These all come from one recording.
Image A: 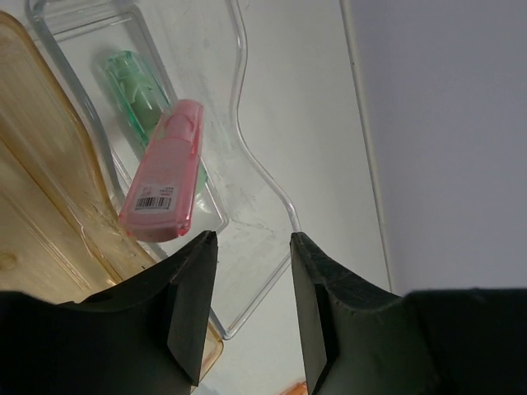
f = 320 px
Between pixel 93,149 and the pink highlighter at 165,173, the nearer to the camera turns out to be the pink highlighter at 165,173.
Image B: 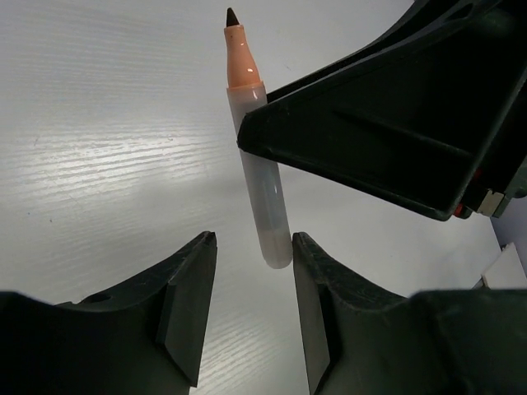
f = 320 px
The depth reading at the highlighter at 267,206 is 130 mm.
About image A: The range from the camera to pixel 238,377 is 282 mm.
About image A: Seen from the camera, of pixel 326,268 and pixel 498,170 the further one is pixel 498,170.
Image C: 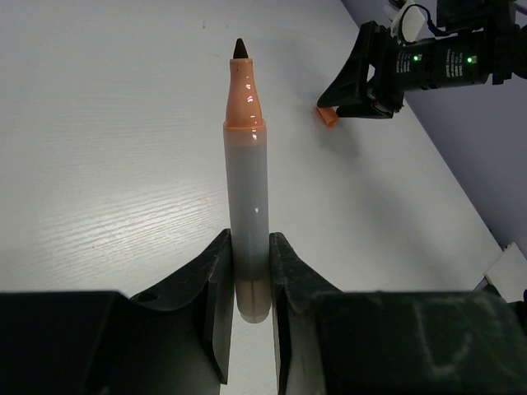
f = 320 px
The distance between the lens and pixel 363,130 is 544 mm.
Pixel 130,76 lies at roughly 339 mm from the camera.
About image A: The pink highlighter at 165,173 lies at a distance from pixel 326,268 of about 67 mm.
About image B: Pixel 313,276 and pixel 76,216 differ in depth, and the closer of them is pixel 313,276.
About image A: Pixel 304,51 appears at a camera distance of 283 mm.
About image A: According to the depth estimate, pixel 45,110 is 135 mm from the camera.
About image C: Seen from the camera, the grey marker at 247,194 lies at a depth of 107 mm.
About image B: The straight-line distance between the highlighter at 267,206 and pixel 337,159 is 33 mm.
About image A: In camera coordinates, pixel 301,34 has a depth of 274 mm.
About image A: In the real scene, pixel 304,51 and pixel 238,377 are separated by 293 mm, point to point.
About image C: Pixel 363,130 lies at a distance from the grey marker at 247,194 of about 483 mm.
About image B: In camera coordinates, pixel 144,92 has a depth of 238 mm.
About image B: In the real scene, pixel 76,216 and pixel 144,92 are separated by 104 mm, point to point.
